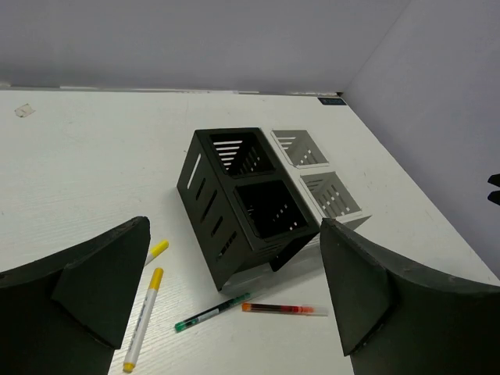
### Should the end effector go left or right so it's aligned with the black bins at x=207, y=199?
Left, I think.

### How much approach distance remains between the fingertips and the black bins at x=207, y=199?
Around 17.2 centimeters forward.

